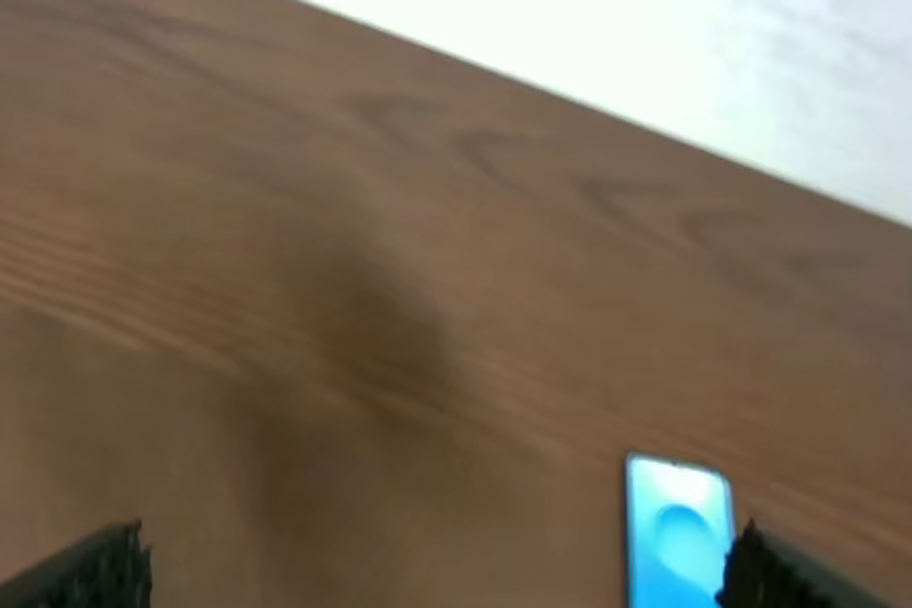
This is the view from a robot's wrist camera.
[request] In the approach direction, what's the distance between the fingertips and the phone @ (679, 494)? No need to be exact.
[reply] Around 27 cm.
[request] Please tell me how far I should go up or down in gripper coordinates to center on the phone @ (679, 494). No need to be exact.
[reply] Down: 22 cm.
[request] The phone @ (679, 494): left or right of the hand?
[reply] Right.
